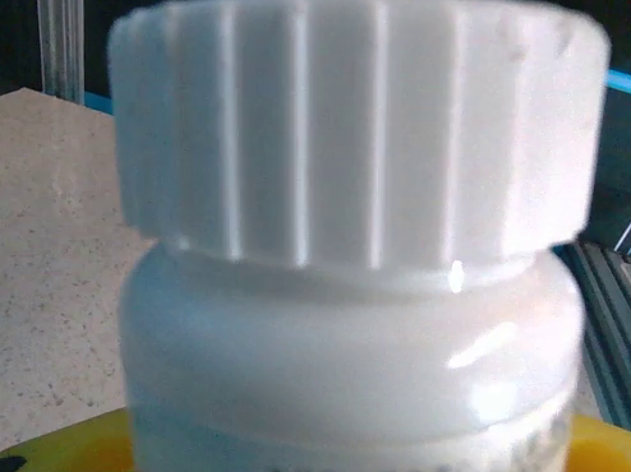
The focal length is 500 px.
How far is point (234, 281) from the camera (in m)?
0.051
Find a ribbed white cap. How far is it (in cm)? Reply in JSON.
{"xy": [302, 129], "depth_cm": 4.5}
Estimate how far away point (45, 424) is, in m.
0.282
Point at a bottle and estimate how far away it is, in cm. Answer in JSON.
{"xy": [355, 170], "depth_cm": 4.6}
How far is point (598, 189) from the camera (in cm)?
62.4
